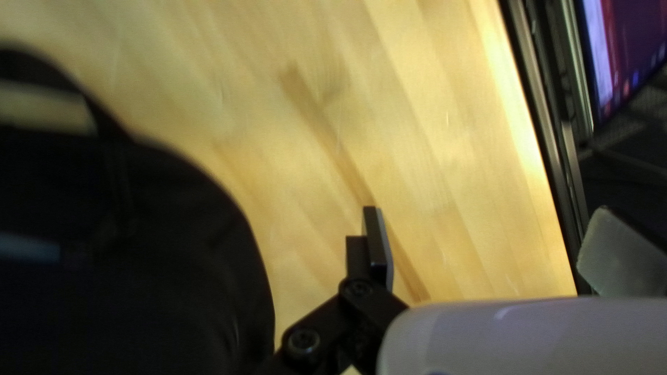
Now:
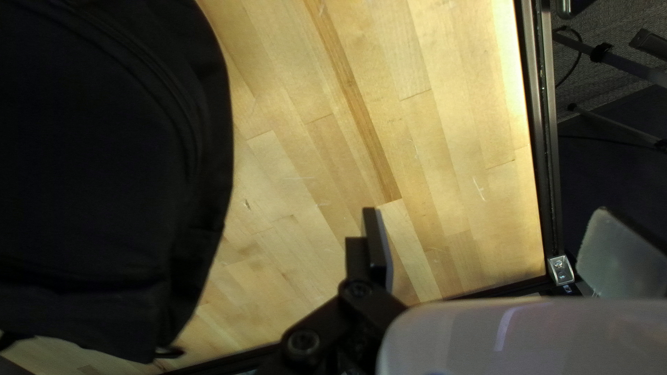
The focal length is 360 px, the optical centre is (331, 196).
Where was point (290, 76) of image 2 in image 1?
[308, 203]
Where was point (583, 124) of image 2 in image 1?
[597, 162]
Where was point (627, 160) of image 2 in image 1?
[650, 199]
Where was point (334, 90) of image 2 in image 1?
[353, 211]
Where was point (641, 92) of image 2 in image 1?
[651, 126]
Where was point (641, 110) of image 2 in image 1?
[654, 144]
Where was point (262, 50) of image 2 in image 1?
[278, 183]
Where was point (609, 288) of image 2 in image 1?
on the gripper
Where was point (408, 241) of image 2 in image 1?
hidden
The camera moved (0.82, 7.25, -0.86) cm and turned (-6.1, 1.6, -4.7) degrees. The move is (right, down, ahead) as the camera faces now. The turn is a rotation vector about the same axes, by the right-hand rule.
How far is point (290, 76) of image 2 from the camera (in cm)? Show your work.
In image 1: (308, 203)
Lens distortion: small
Without the rotation = (308, 203) rotated by (6.1, -1.6, 4.7) degrees = (299, 162)
Parallax in y = 162 - 76 = 86 px
Pixels from centre = 162 - 196 = -34 px
Depth = (focal length * move down - pixels from centre * move ahead) / parallax = (360 * 7.25 - (-34) * (-0.86)) / 86 = (2610 - 29.24) / 86 = 2580.76 / 86 = 30.0 cm
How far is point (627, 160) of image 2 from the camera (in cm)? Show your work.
In image 1: (650, 199)
Lens distortion: small
Without the rotation = (650, 199) rotated by (6.1, -1.6, 4.7) degrees = (633, 186)
Parallax in y = 186 - 160 = 26 px
Pixels from centre = 186 - 196 = -10 px
Depth = (focal length * move down - pixels from centre * move ahead) / parallax = (360 * 7.25 - (-10) * (-0.86)) / 26 = (2610 - 8.6) / 26 = 2601.4 / 26 = 100.1 cm
